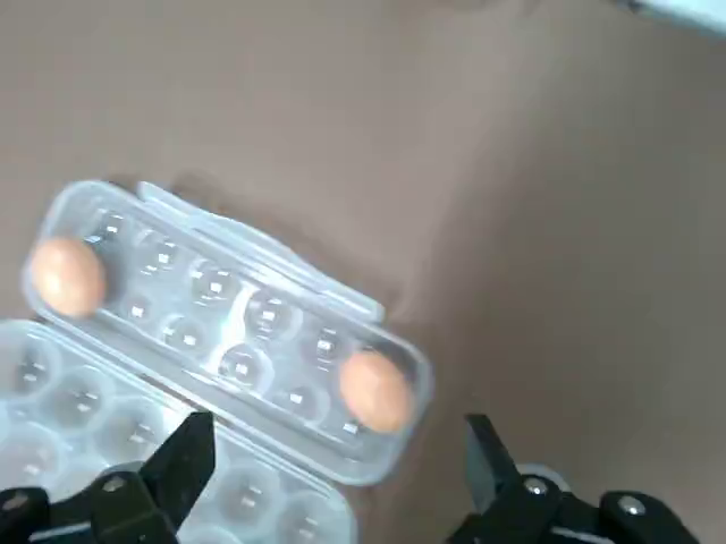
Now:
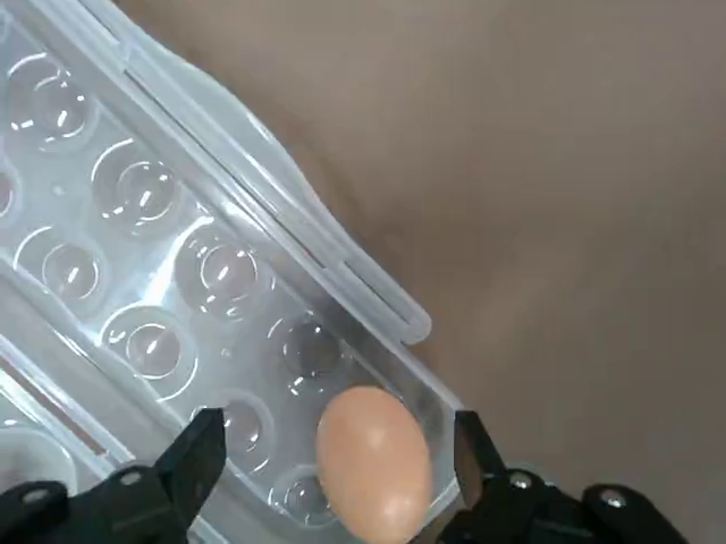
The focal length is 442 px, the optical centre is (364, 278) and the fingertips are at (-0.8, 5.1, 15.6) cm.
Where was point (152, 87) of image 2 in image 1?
[209, 232]
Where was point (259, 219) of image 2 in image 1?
[280, 281]
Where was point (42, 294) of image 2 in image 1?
[176, 354]
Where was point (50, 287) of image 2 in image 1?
[179, 349]
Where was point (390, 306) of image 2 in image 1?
[358, 304]
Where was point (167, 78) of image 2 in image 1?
[216, 226]
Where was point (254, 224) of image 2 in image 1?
[279, 285]
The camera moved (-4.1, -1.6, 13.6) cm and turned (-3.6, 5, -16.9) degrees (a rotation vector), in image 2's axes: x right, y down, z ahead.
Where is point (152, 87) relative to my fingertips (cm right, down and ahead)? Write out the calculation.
In image 1: (209, 232)
Lens distortion: small
Without the rotation = (209, 232) rotated by (3.6, -5, 16.9) degrees = (188, 151)
Parallax in y = 151 - 87 = 64 px
Pixels from centre = 151 - 278 = -127 px
Depth = (focal length × move down - pixels from centre × move ahead) / parallax = (442 × (-1.6) - (-127) × 13.6) / 64 = (-707.2 - (-1727.2)) / 64 = 1020 / 64 = 15.9 cm
Right of the camera = (x - centre x) × depth / focal length = (152 - 364) × 15.9 / 442 = -7.6 cm
Down from the camera = (y - centre y) × depth / focal length = (87 - 278) × 15.9 / 442 = -6.9 cm
From the fingertips = (right, down, depth) - fingertips = (-7.6, -6.9, 15.9) - (-0.8, 5.1, 15.6) = (-6.8, -12.0, 0.3) cm
Between the fingers? no
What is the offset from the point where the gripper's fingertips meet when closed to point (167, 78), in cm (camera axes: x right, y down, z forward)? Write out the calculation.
In image 1: (216, 226)
Lens distortion: small
Without the rotation = (216, 226) rotated by (3.6, -5, 16.9) degrees = (197, 147)
Parallax in y = 147 - 78 = 69 px
Pixels from centre = 147 - 278 = -131 px
Depth = (focal length × move down - pixels from centre × move ahead) / parallax = (442 × (-1.6) - (-131) × 13.6) / 69 = (-707.2 - (-1781.6)) / 69 = 1074.4 / 69 = 15.6 cm
Right of the camera = (x - centre x) × depth / focal length = (167 - 364) × 15.6 / 442 = -7.0 cm
Down from the camera = (y - centre y) × depth / focal length = (78 - 278) × 15.6 / 442 = -7.1 cm
From the fingertips = (right, down, depth) - fingertips = (-7.0, -7.1, 15.6) - (-0.8, 5.1, 15.6) = (-6.2, -12.2, 0.0) cm
Between the fingers? no
